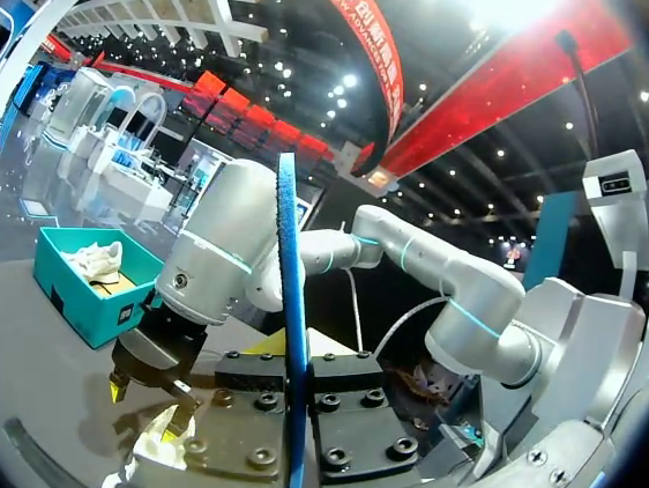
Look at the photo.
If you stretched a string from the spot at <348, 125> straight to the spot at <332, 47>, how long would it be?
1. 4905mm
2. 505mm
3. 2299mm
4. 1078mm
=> 3
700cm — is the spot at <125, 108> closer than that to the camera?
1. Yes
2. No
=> 1
